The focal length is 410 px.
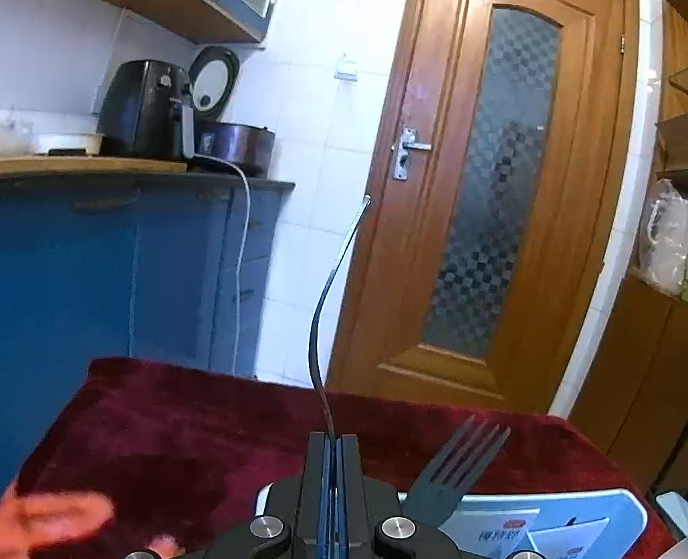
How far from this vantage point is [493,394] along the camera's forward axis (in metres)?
1.405

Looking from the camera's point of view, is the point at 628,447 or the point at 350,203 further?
the point at 350,203

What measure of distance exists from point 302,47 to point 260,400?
4.523ft

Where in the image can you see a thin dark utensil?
(315,344)

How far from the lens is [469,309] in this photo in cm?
139.2

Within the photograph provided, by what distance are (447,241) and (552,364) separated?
592 millimetres

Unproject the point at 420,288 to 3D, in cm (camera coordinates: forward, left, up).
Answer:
(140.3, -26.3, -2.8)

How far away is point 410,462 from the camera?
0.340 metres

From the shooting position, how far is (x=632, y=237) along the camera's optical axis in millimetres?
1148

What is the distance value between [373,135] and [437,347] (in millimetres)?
779

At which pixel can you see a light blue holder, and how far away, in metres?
[624,522], 0.155 metres

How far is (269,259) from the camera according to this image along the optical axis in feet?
4.906

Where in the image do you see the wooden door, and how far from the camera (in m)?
[487, 168], 1.294 m

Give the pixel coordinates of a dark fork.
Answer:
[456,469]

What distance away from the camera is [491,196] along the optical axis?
4.296 feet

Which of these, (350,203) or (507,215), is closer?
(507,215)

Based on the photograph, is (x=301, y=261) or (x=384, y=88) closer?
(x=384, y=88)

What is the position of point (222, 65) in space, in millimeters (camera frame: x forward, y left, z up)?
(1281, 416, 772)

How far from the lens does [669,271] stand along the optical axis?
92.8 centimetres

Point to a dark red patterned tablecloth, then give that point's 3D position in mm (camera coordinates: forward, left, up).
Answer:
[186, 428], at (316, 135, -124)

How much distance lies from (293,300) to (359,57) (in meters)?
0.934

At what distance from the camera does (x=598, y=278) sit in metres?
1.264

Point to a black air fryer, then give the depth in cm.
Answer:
[146, 111], 89.6 cm
